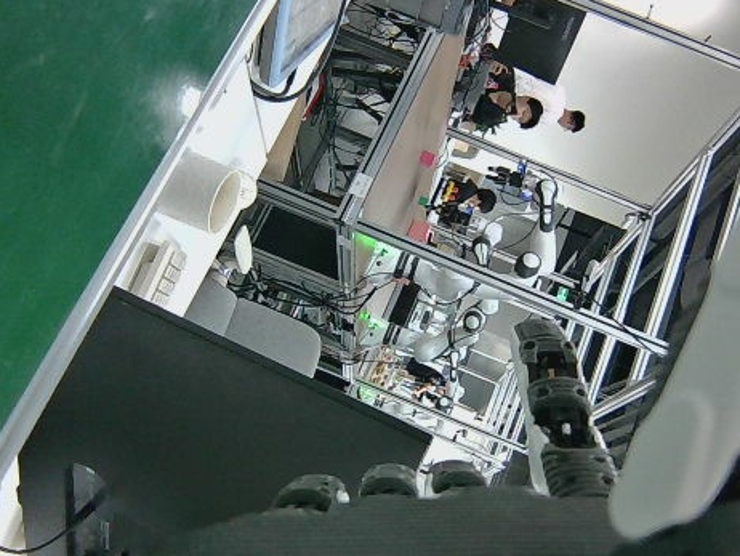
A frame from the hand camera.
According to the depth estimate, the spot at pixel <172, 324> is 0.509 metres from the camera.
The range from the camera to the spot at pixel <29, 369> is 0.234 metres.
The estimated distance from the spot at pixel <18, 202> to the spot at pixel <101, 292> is 0.067 metres.
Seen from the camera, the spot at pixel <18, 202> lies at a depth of 0.198 metres.
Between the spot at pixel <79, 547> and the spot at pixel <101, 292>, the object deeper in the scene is the spot at pixel <79, 547>.
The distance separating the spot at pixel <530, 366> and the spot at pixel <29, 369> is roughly 0.153 metres.
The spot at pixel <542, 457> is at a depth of 0.182 metres.
